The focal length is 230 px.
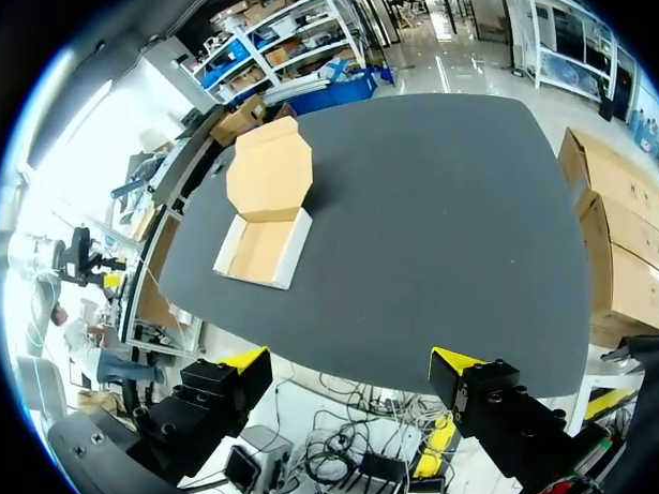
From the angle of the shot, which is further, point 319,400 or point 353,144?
point 319,400

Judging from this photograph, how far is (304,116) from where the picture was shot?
698 mm

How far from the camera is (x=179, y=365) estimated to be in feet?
5.12

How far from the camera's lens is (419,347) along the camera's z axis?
0.824ft

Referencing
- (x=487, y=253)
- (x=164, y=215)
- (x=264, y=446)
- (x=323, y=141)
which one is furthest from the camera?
(x=164, y=215)

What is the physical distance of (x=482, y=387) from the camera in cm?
5.3

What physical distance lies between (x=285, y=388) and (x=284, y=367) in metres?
0.14

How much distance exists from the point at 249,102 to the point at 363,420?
8.612 ft

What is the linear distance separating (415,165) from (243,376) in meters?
0.42

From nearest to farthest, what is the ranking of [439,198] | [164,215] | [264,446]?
1. [439,198]
2. [264,446]
3. [164,215]

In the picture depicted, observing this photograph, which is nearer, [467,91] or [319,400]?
[319,400]

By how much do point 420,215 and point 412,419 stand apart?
0.84 meters

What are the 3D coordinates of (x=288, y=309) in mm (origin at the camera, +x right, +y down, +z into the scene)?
(-70, 104, 366)

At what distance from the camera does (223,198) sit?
0.67 metres

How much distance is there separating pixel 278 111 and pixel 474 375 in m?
2.57

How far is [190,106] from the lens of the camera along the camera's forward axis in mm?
2496

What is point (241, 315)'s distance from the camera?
410 millimetres

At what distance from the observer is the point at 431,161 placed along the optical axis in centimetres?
37.5

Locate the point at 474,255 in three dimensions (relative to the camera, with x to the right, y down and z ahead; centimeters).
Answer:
(20.2, 0.8, 26.9)

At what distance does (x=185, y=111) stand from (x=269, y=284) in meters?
3.71

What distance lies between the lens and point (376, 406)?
2.624ft

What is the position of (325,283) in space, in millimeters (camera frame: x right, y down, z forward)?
(-7, 58, 357)
